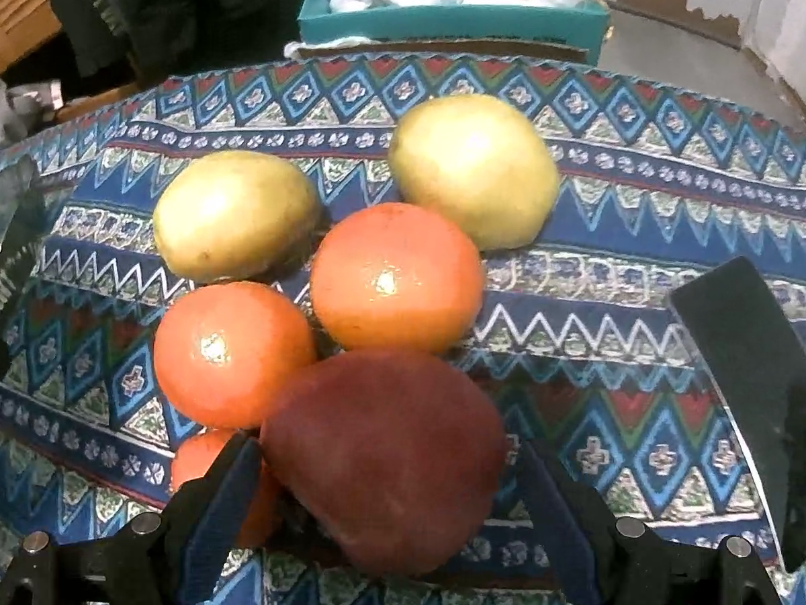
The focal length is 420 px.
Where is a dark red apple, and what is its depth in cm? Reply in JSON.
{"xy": [387, 445], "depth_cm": 9.4}
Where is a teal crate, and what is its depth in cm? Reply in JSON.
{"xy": [581, 26], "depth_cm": 32.4}
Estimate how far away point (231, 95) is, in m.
0.252
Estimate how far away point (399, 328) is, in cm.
13.8
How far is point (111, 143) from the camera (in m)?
0.230
